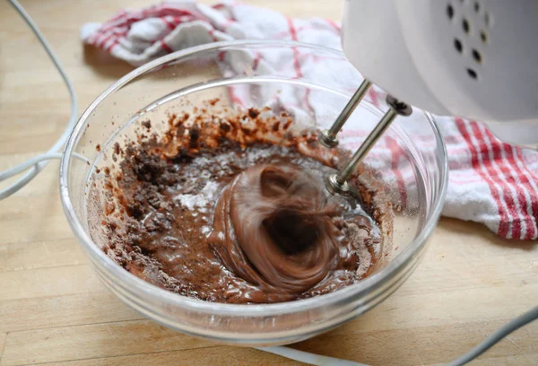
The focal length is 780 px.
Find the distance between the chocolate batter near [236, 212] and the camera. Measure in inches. 20.9
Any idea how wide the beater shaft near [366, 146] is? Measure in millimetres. 6
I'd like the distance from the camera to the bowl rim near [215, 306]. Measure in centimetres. 41.9
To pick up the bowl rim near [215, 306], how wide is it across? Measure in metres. 0.199
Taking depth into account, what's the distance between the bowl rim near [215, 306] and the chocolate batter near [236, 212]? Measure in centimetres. 12.1
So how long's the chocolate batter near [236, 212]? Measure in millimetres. 189
